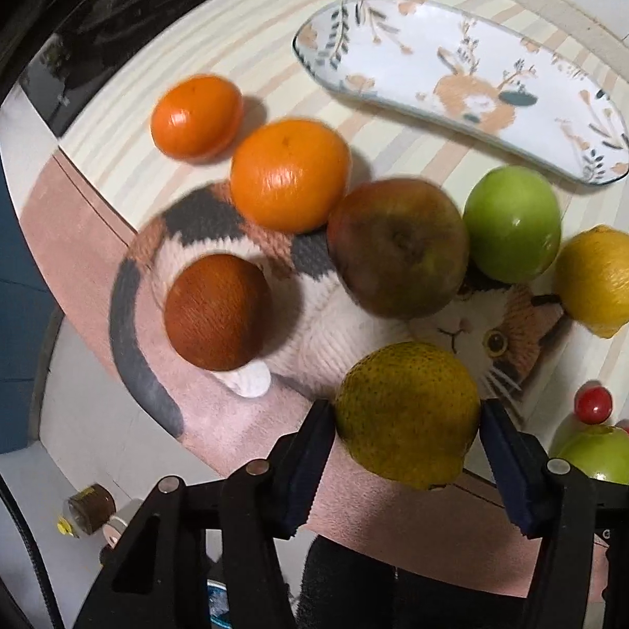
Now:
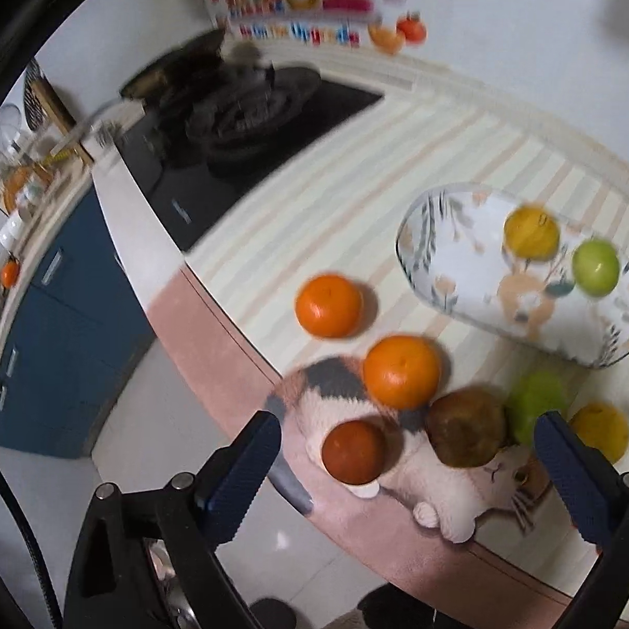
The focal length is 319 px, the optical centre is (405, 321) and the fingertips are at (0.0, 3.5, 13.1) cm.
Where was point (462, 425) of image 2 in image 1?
[393, 226]
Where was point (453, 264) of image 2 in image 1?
[372, 64]
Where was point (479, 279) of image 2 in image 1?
[409, 77]
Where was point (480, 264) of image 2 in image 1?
[409, 64]
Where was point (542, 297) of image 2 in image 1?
[496, 103]
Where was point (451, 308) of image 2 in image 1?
[368, 100]
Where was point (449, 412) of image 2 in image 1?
[368, 208]
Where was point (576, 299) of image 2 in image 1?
[542, 113]
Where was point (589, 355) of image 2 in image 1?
[572, 172]
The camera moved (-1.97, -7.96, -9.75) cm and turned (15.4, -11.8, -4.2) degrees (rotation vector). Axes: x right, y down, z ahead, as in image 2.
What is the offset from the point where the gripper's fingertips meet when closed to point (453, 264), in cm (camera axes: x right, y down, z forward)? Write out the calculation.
Match in image 1: (372, 64)
Lens distortion: too large to triangulate
Estimated depth ~ 32.1 cm
Right of the camera ~ 5.0 cm
Down from the camera ~ -5.8 cm
Offset = (right, down, depth) - fingertips = (5.0, -5.8, 32.1) - (0.0, 3.5, 13.1) = (5.0, -9.3, 19.0) cm
Would the fingertips close on that exact spot? no
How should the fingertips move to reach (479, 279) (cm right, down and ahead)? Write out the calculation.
Match in image 1: (409, 77)
Lens distortion: too large to triangulate
Estimated depth ~ 31.6 cm
Right of the camera ~ 7.5 cm
Down from the camera ~ -4.2 cm
Offset = (right, down, depth) - fingertips = (7.5, -4.2, 31.6) - (0.0, 3.5, 13.1) = (7.5, -7.7, 18.5) cm
Would the fingertips close on that exact spot? no
